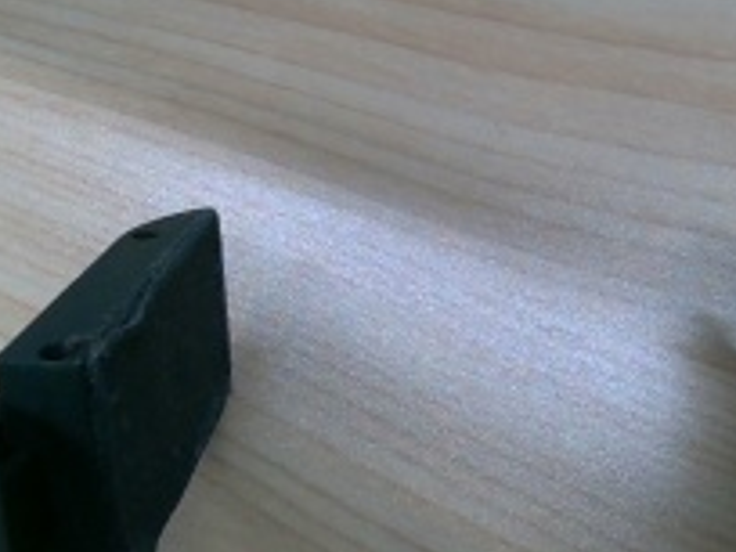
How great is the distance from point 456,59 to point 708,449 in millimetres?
71

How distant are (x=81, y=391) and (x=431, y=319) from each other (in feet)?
0.18

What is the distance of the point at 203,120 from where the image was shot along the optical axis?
0.12 meters

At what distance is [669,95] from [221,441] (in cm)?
8.6

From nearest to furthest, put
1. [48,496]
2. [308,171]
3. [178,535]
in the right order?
[48,496], [178,535], [308,171]

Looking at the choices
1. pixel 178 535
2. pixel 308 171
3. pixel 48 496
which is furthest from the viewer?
pixel 308 171

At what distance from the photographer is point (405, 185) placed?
118 mm

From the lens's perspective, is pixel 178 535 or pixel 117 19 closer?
pixel 178 535

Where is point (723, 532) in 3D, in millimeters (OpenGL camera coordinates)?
(43, -31, -94)

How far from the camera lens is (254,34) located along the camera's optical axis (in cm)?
13.3

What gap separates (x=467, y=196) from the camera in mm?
116

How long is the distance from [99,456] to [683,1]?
11.9cm

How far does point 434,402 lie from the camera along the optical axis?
10.3cm

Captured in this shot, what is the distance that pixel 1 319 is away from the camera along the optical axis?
4.43 inches

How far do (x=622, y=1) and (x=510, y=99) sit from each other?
0.03 m

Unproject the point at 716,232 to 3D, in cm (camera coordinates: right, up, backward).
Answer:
(5.1, 0.6, -11.1)

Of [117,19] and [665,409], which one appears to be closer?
[665,409]

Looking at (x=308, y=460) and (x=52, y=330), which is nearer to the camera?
(x=52, y=330)

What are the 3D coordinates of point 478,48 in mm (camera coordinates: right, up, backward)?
(19, 38, -128)

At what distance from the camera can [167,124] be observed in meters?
0.12

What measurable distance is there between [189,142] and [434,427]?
0.06 metres

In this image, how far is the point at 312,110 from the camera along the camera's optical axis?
0.12 metres

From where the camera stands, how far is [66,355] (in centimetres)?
6.5
